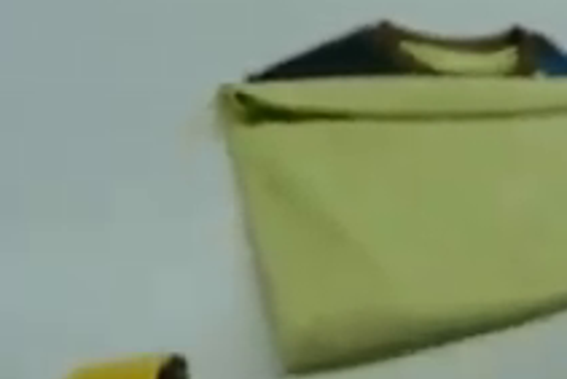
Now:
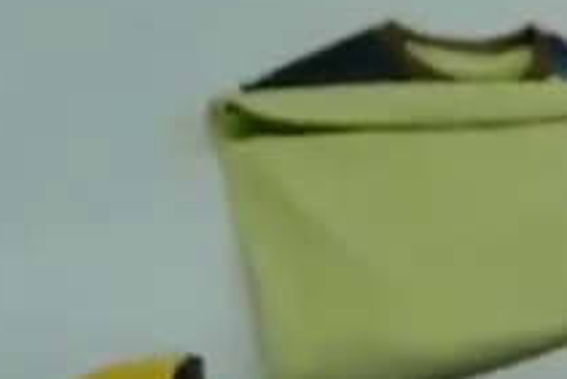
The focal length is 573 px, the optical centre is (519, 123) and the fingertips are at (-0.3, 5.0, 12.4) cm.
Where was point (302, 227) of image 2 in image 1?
[303, 205]
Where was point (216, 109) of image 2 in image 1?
[226, 95]
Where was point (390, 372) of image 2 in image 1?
[388, 334]
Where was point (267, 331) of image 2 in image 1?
[271, 297]
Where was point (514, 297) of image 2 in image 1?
[502, 269]
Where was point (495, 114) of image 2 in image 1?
[483, 106]
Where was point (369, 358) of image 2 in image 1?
[367, 323]
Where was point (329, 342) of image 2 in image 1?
[329, 308]
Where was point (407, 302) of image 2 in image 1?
[402, 274]
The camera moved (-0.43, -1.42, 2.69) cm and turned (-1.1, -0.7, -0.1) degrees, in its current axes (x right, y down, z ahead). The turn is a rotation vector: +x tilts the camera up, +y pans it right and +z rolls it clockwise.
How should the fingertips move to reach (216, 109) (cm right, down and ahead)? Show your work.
Same point in image 1: (226, 95)
Lens distortion: too large to triangulate
Depth by eye ≈ 27.8 cm
Right of the camera ≈ -16.4 cm
Down from the camera ≈ -0.8 cm
Offset = (right, down, depth) − fingertips = (-16.4, -0.8, 27.8) − (-0.3, 5.0, 12.4) = (-16.1, -5.8, 15.4) cm
Between the fingers? no
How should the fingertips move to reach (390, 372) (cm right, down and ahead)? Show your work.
Same point in image 1: (388, 334)
Lens distortion: too large to triangulate
Depth by eye ≈ 22.7 cm
Right of the camera ≈ -5.6 cm
Down from the camera ≈ 10.8 cm
Offset = (right, down, depth) − fingertips = (-5.6, 10.8, 22.7) − (-0.3, 5.0, 12.4) = (-5.3, 5.8, 10.3) cm
Between the fingers? no
